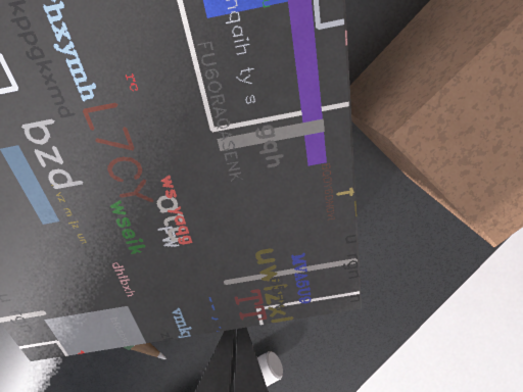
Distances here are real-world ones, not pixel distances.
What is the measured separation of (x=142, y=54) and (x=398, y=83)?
71 mm

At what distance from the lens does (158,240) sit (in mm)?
99

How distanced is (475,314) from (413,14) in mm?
536

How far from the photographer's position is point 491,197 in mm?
83

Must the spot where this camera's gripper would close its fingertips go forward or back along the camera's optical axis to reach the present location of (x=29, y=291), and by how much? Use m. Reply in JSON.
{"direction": "back", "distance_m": 0.034}

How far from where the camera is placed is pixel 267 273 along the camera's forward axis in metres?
0.106

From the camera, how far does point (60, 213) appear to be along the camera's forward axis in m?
0.094

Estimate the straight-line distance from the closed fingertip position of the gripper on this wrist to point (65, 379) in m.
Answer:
0.135

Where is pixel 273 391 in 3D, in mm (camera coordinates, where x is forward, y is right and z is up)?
(206, 9, -130)

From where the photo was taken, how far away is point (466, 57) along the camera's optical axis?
71 millimetres

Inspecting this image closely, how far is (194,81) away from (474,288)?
1.951 ft

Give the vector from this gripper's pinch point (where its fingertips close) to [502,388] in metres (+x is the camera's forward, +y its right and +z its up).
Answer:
(0.278, 0.336, -0.200)

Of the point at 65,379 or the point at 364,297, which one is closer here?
the point at 364,297

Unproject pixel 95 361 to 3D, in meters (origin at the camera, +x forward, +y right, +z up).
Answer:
(0.187, -0.101, -0.101)

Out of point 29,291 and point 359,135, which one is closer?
point 29,291

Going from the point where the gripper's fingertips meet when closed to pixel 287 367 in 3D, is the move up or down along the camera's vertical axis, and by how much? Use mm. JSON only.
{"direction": "down", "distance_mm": 48}

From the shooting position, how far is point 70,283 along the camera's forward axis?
0.344ft

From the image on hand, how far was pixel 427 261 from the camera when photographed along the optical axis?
0.163 m

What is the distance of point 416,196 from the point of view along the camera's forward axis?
0.480 feet

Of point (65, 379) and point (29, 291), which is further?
point (65, 379)

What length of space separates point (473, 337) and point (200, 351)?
48.4 centimetres

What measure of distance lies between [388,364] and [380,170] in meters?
0.607

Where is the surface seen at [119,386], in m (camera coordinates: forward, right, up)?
(0.198, -0.091, -0.122)

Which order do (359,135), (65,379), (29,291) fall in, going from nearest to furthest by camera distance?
(29,291) → (359,135) → (65,379)

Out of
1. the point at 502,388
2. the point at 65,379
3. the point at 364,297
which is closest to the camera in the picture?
the point at 364,297

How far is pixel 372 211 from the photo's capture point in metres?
0.149

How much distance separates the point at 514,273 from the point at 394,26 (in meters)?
0.511
